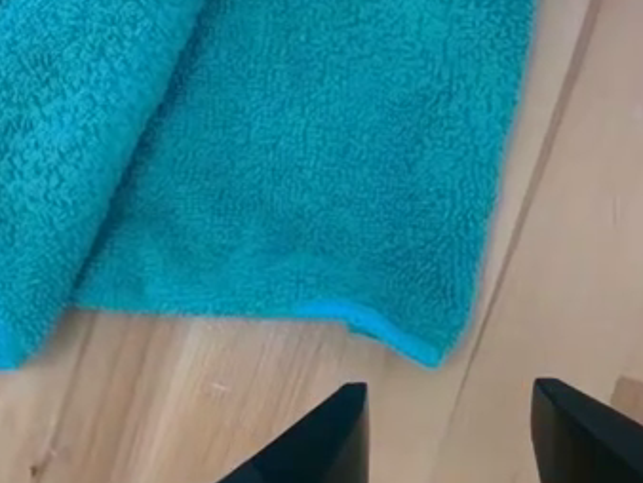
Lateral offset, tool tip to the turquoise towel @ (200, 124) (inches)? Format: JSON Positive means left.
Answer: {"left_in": 3}
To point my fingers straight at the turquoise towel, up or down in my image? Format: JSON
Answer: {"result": "up"}
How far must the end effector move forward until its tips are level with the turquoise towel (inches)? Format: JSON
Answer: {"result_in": 4}
